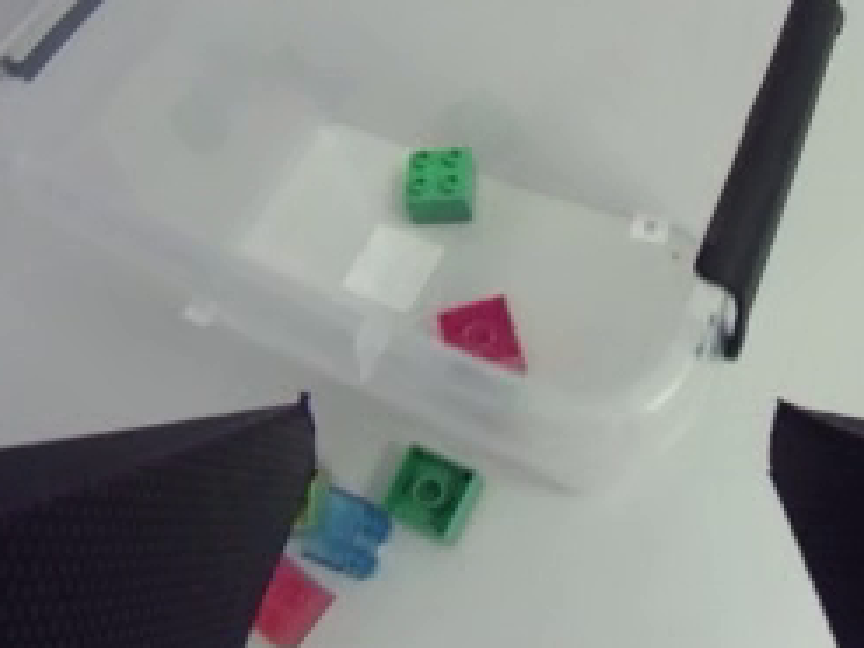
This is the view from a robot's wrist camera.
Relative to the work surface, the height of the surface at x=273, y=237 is 0.0cm.
